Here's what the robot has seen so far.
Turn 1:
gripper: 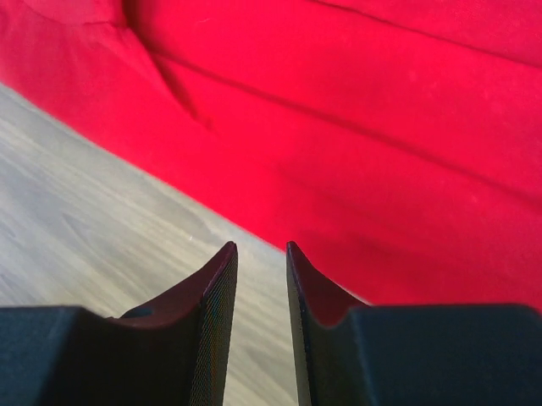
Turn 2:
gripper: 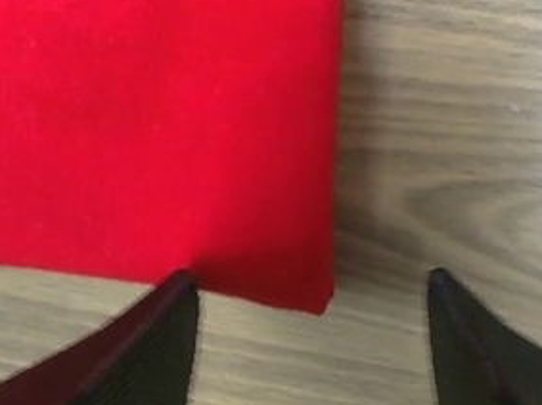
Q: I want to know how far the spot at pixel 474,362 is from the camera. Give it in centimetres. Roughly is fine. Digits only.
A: 10
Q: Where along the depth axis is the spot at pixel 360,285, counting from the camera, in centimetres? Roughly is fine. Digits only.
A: 16
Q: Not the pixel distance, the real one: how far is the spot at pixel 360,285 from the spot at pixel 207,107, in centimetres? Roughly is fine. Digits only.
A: 5
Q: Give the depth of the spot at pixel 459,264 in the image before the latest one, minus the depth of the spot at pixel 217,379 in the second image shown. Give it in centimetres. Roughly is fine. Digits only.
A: -3
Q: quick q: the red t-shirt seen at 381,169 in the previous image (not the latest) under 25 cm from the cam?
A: Yes
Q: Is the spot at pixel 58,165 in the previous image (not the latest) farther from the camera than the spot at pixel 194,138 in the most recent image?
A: Yes
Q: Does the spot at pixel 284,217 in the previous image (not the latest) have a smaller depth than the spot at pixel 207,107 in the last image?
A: No
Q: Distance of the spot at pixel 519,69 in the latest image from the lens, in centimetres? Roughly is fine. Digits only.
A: 13
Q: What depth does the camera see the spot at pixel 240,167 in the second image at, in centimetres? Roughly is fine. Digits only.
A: 15
